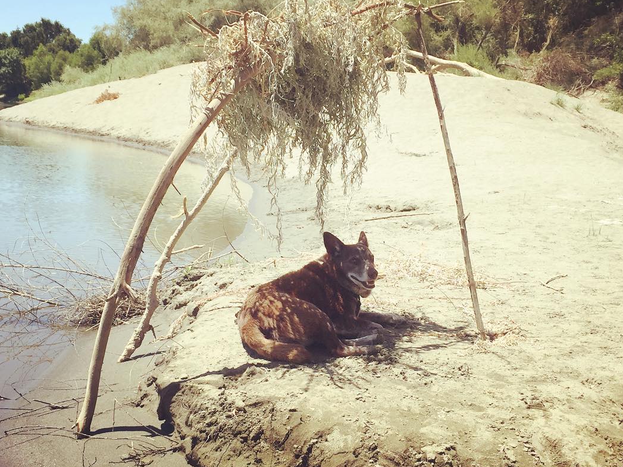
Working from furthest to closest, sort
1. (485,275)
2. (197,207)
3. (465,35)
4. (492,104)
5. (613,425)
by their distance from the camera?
(465,35)
(492,104)
(485,275)
(197,207)
(613,425)

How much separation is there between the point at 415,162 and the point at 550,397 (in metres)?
10.2

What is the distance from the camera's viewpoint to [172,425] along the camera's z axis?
3.99 meters

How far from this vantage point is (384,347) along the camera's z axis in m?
4.54

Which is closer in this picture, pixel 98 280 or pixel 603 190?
pixel 98 280

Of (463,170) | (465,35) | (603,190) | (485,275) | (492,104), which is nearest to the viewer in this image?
(485,275)

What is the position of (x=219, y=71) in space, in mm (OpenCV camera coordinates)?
(-753, -1335, 4037)

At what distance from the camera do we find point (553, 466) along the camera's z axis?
2964 millimetres

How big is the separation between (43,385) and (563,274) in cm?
603

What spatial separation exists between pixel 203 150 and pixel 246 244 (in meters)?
4.45

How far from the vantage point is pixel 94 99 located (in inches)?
1203

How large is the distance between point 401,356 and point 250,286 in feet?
8.16

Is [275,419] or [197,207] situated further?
[197,207]

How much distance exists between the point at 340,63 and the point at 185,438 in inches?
130

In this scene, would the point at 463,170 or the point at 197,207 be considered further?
the point at 463,170

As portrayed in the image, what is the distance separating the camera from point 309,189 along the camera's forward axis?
42.5ft

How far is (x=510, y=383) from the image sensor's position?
3.78 meters

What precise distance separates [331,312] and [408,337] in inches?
30.8

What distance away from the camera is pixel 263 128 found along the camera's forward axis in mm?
4396

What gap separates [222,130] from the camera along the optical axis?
15.2 feet

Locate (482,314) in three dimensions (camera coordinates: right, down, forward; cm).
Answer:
(182, 86, 524)

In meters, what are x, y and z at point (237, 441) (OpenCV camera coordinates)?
(-0.53, 1.48, 3.50)

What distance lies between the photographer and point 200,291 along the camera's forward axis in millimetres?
6637
